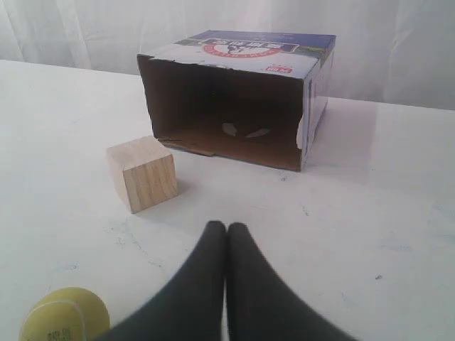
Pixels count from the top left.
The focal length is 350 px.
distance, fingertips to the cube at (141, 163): 28 centimetres
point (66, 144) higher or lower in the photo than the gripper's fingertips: Higher
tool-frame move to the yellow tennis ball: Left: 10 centimetres, down: 11 centimetres, forward: 9 centimetres
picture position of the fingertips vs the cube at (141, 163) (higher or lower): Lower
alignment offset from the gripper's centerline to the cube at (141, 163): Left: 9 centimetres, down: 7 centimetres
